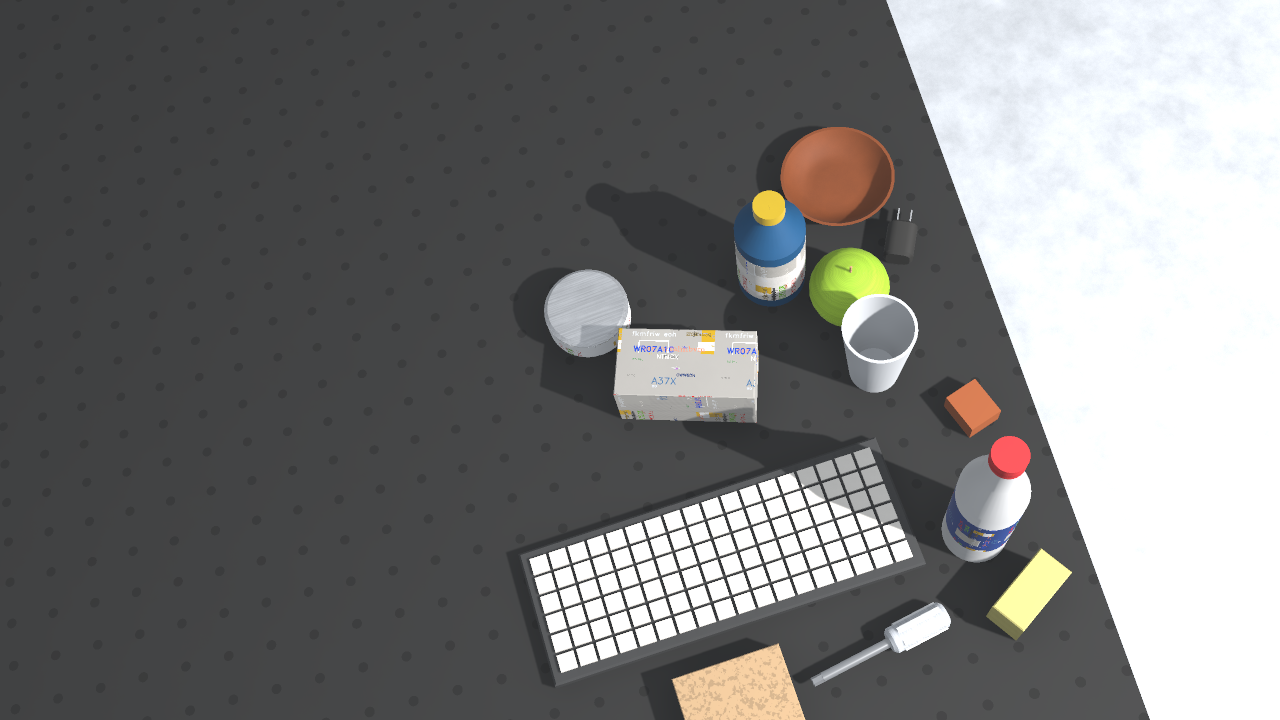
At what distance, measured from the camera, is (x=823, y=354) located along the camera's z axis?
1.344 metres

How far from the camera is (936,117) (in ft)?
7.323

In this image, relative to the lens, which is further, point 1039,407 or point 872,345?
point 1039,407

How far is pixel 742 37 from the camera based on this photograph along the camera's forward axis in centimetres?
149.2

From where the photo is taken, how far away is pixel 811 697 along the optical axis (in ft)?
4.009

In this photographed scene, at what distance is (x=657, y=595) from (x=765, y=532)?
116 millimetres

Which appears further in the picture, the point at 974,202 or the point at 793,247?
the point at 974,202

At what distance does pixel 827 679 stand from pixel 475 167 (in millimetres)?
654

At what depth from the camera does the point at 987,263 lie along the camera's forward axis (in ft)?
6.973

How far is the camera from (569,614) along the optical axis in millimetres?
1256

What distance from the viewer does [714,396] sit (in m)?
1.264

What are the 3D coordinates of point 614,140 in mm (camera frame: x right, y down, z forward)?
(-27, -236, 1461)

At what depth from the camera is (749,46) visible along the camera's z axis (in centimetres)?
148.7

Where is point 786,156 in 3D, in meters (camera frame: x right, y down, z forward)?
(0.152, -0.211, 1.404)

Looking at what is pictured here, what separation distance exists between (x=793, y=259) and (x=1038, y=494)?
0.318 meters

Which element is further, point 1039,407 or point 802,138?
point 1039,407

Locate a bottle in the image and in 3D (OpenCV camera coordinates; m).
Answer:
(988, 501), at (0.284, 0.115, 1.106)

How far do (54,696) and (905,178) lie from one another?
985 mm
